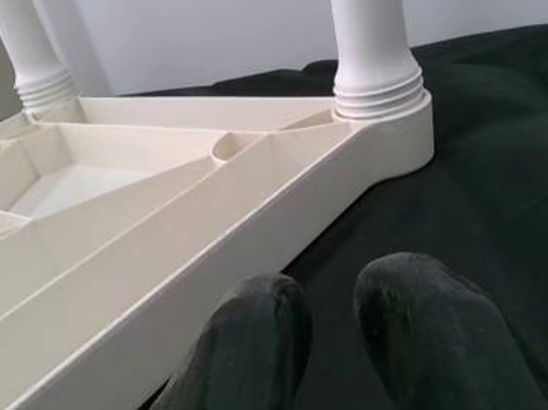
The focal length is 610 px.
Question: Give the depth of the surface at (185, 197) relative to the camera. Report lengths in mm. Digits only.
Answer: 283

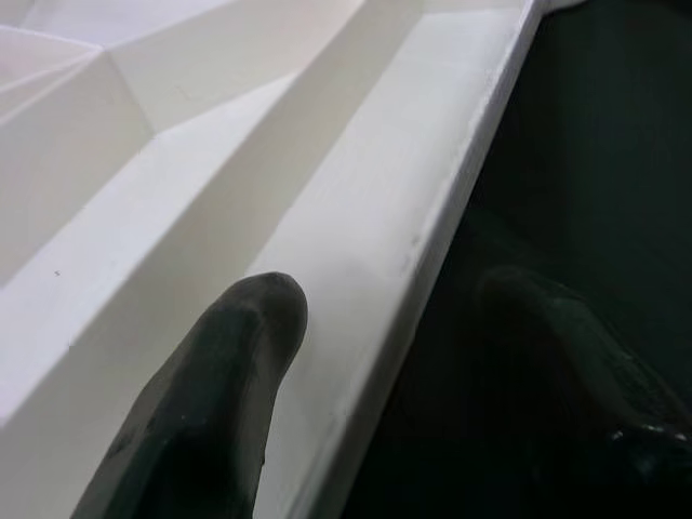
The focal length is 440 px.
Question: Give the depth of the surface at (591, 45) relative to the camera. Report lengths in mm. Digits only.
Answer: 170

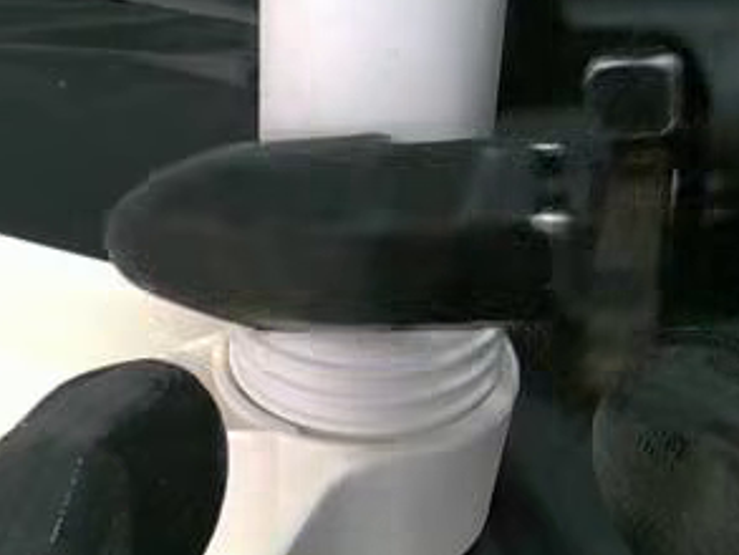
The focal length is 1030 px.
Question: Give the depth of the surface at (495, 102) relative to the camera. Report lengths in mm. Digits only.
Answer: 160

